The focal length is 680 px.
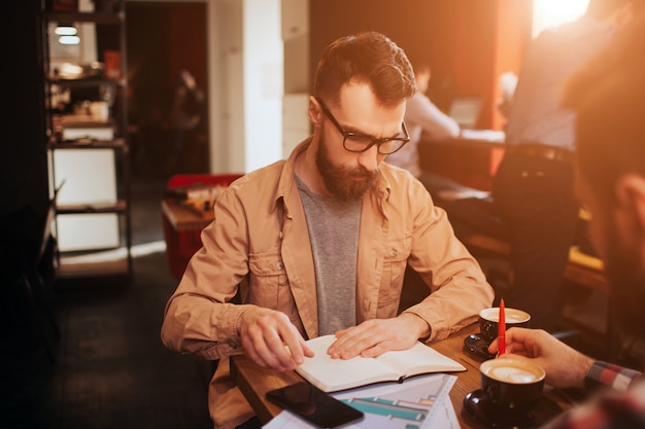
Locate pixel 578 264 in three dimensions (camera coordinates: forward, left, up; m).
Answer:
(3.12, -1.18, -0.23)

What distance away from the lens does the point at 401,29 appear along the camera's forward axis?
16.8 feet

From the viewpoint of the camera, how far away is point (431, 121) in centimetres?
430

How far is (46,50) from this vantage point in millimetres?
4770

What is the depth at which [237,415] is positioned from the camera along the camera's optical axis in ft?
4.70

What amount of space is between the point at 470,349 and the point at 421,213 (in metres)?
0.49

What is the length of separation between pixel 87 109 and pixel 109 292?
2301mm

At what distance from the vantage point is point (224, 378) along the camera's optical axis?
150cm

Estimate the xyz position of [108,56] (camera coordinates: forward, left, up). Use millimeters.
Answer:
(5855, 1844, 1368)

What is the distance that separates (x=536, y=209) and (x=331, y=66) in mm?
1614

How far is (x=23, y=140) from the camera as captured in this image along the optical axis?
4.65 meters

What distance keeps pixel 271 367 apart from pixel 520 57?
447 cm

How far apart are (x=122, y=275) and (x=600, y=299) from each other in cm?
341

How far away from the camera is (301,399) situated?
1165 millimetres

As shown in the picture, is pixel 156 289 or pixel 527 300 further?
pixel 156 289

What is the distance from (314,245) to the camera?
1.75m

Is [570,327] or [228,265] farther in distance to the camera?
[570,327]

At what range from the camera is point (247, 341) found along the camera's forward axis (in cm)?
133

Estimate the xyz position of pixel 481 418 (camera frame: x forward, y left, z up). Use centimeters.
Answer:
(111, -26, -33)

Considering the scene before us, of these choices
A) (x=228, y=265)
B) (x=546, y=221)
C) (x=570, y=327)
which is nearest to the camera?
(x=228, y=265)

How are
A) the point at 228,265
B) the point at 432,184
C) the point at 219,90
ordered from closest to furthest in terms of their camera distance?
1. the point at 228,265
2. the point at 432,184
3. the point at 219,90

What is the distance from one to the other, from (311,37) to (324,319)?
3.62m
